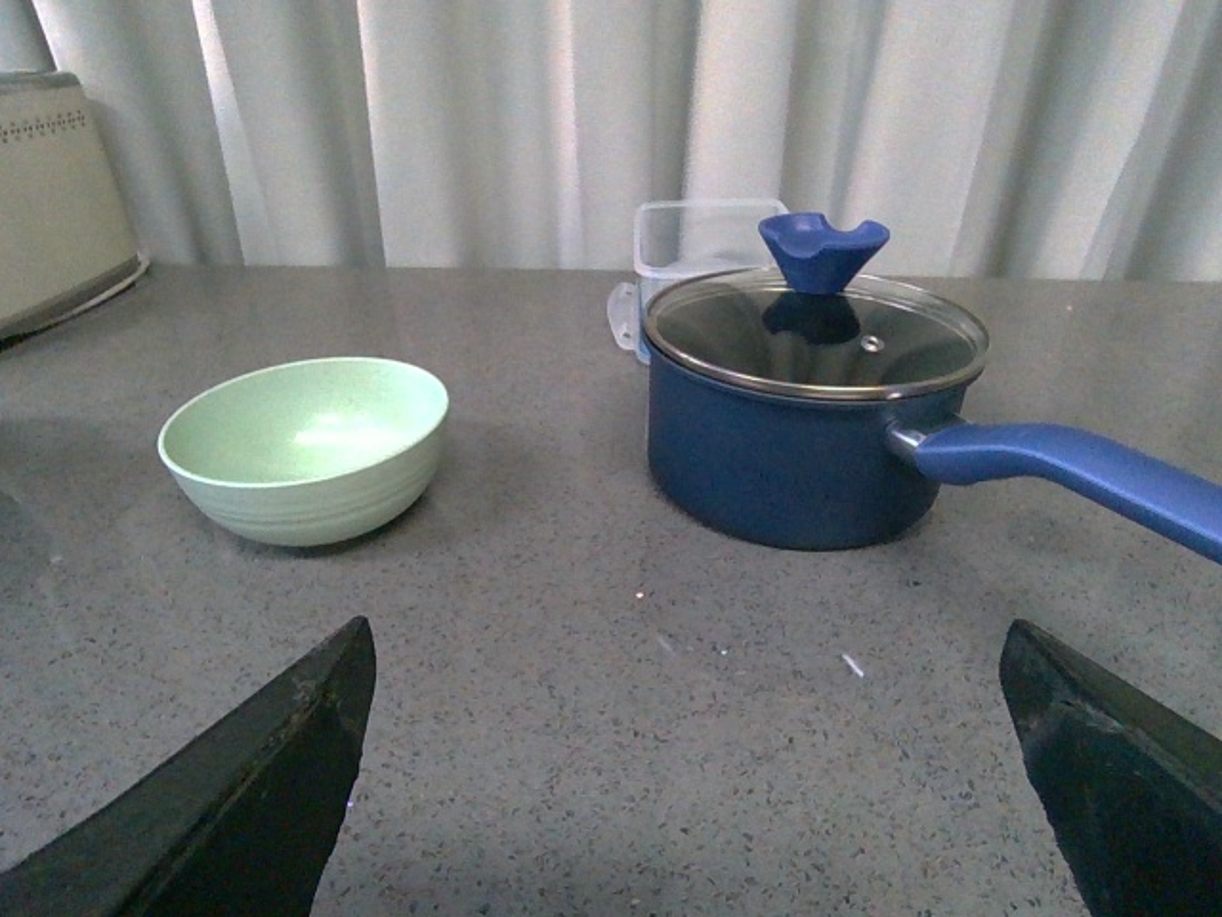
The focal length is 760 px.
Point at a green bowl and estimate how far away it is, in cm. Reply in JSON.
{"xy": [302, 453], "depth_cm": 42.2}
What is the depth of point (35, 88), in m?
0.619
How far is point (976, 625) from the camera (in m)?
0.323
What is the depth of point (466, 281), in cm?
72.6
